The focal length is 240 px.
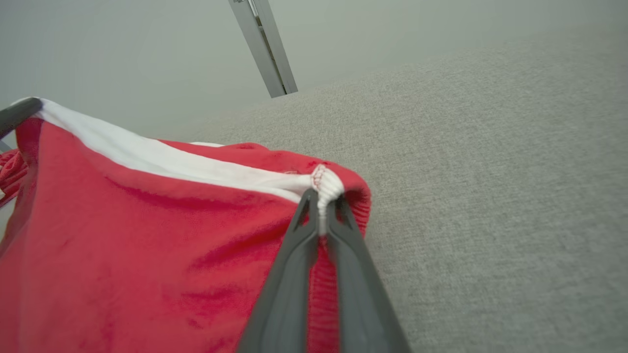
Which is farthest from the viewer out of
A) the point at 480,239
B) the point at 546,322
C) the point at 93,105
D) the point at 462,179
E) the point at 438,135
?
the point at 93,105

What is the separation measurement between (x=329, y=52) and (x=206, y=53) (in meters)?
0.294

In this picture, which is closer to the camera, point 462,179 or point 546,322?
point 546,322

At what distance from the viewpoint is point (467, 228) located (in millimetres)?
119

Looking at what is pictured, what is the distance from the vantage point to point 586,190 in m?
0.115

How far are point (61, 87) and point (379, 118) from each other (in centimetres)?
90.1

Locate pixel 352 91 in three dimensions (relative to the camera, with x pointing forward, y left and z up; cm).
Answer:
(26.6, -4.2, 9.4)

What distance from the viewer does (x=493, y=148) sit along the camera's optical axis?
0.150 m

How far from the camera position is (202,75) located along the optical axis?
60.8 centimetres

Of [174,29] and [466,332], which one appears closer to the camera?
[466,332]

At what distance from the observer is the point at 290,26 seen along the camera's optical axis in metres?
0.527

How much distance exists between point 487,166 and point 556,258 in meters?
0.058

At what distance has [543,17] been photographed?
484 millimetres

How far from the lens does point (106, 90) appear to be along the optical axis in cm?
64.4

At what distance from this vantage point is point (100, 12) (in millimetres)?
515

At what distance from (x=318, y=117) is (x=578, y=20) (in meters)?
0.677

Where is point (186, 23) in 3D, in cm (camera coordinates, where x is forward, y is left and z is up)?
(52.9, 28.5, 34.4)
